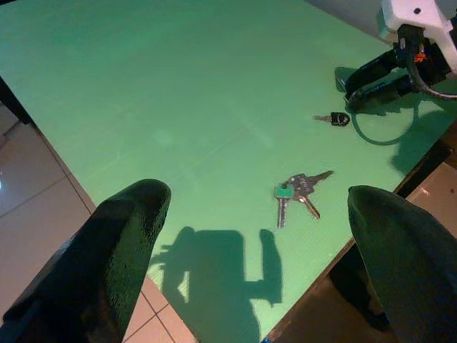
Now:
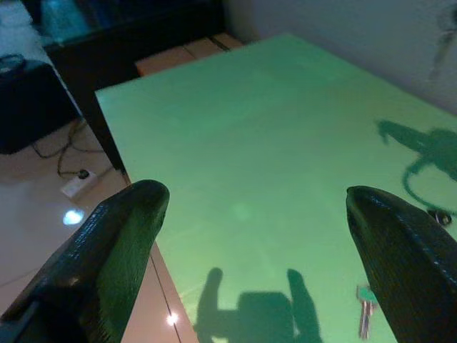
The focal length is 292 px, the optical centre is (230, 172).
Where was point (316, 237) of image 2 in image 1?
[236, 151]
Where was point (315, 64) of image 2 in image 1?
out of view
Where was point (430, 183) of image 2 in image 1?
[334, 91]
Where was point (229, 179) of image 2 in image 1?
[146, 108]
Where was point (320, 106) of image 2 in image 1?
[233, 25]
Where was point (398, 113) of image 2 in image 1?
[307, 28]
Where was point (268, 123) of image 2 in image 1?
[181, 47]
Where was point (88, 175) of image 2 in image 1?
out of view
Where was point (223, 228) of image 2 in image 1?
[145, 155]
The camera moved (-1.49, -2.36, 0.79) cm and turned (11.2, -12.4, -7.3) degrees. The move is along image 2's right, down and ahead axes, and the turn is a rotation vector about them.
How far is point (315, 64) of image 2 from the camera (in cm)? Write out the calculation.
Match in image 1: out of view, so can't triangulate
Estimated depth ≈ 53.8 cm
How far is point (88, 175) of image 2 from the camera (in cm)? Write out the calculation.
Match in image 1: out of view, so can't triangulate
Estimated depth ≈ 110.7 cm
